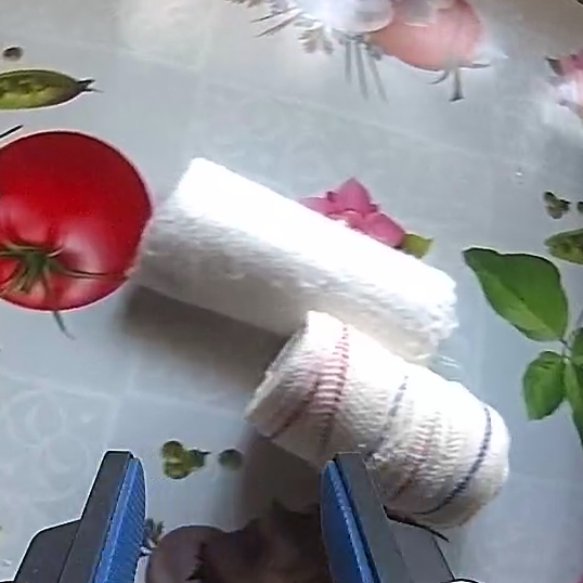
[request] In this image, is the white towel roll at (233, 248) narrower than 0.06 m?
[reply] Yes
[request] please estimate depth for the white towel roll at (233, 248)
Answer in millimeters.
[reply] Close to 206 mm.
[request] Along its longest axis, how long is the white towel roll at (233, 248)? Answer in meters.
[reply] I'd put the white towel roll at (233, 248) at 0.101 m.
